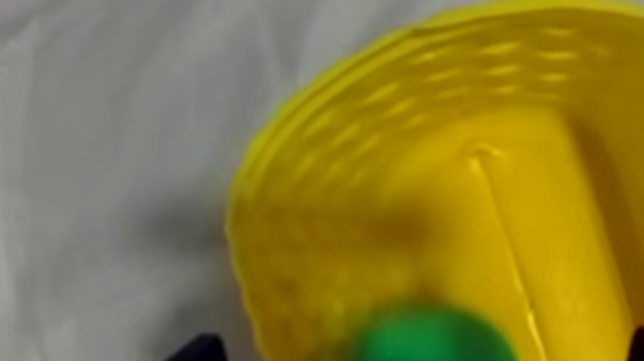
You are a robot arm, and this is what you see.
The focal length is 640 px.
Does point <158, 113> lie farther from the camera than point <413, 143>? (Y/N)
Answer:
Y.
Does point <470, 234> lie farther from the camera than point <593, 62>? (Y/N)
Answer:
Y.
Does point <144, 250> lie farther from the camera than point <470, 53>? (Y/N)
Answer:
Y.
More than 10 cm between the camera and point <414, 35>? (Y/N)
Answer:
Y.
what's the real distance point <470, 53> to point <470, 234>
Tell me briefly.
Answer:
Close to 10.7 cm.
How far apart are point <593, 62> and point <413, 143> in real space, point to point? Answer in a sentence.
Answer:
It's about 10.9 cm.
Tell me the distance between point <158, 113> and point <144, 250>. Tell me briefly.
Answer:
9.0 cm or so.
